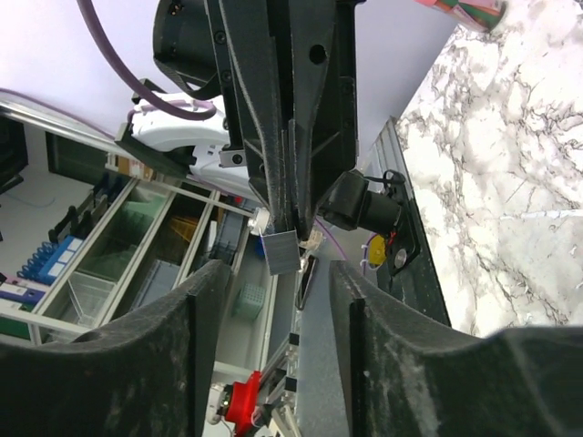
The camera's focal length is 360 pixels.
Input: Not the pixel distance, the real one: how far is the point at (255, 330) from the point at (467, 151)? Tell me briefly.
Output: About 224.7 centimetres, straight-line.
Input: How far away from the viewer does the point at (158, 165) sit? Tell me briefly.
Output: Close to 49.5 centimetres.
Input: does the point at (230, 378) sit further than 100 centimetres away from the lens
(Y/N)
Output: Y
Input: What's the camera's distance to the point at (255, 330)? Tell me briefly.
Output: Depth: 248.4 centimetres.
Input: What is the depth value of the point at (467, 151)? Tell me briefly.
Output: I'd say 46.7 centimetres.
